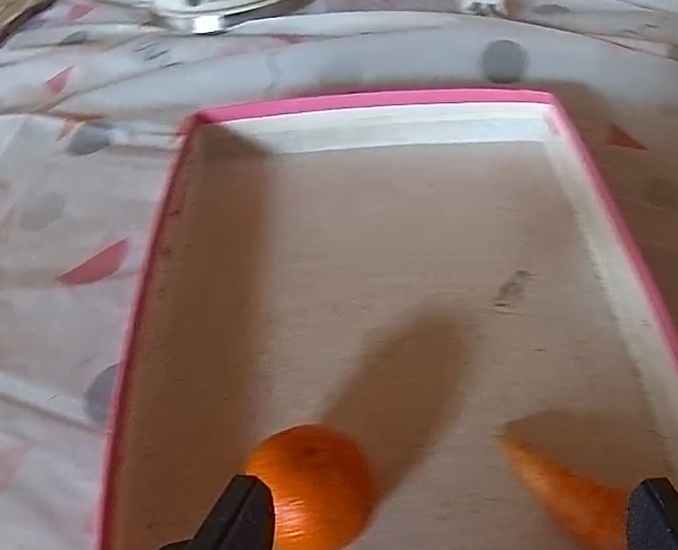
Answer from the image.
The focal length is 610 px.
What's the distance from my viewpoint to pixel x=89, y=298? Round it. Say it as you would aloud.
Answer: Twenty-six centimetres.
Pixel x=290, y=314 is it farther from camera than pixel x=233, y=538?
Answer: Yes.
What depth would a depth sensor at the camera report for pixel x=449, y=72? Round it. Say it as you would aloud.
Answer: Thirty-six centimetres.
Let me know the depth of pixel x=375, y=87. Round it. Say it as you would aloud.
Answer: Thirty-six centimetres.
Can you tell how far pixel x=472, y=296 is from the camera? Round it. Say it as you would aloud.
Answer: Twenty-four centimetres.
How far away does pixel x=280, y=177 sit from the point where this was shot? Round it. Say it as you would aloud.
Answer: Thirty centimetres.
